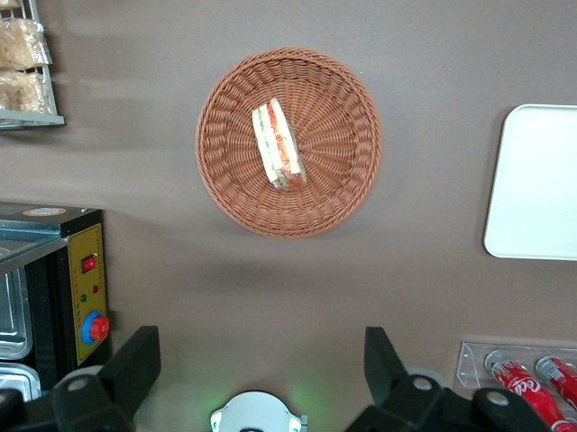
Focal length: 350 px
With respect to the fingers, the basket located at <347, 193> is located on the right.
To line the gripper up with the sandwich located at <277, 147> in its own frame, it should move 0.006 m left and 0.100 m up.
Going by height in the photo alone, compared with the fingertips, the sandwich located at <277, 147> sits higher.
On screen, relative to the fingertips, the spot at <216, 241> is higher.
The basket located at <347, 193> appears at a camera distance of 0.582 m.
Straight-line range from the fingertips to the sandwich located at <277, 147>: 0.374 m.
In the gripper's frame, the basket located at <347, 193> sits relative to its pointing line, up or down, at 0.028 m up.
